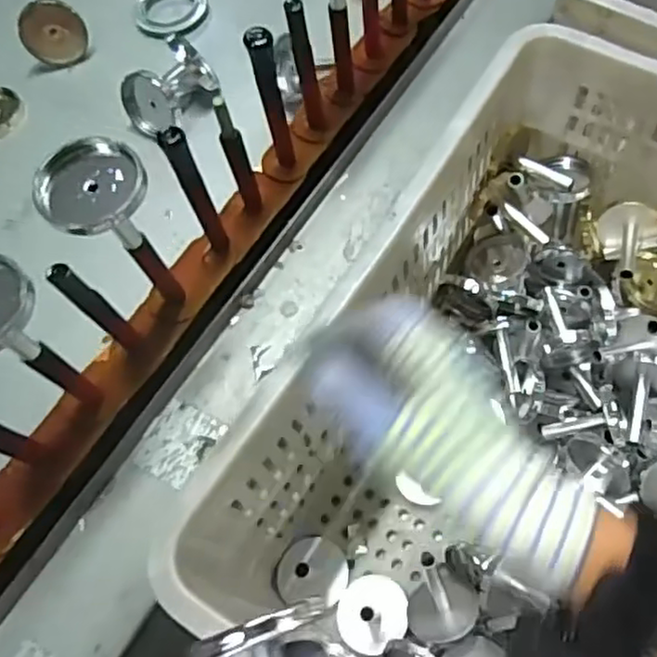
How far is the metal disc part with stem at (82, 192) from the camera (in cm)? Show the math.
Edges: (32, 186), (147, 186)
Real size ≈ 7.7 cm
Size in the image = 147 - 32 = 115 px
Focal length ≈ 660 px
Distance from the camera = focal length × real size / size in the image = 660 × 7.7 / 115 = 44.2 cm
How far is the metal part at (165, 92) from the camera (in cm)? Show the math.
Edges: (124, 110), (208, 65)
Real size ≈ 9.8 cm
Size in the image = √((208 - 124)² + (110 - 65)²) = 95 px
Distance from the camera = focal length × real size / size in the image = 660 × 9.8 / 95 = 68.1 cm
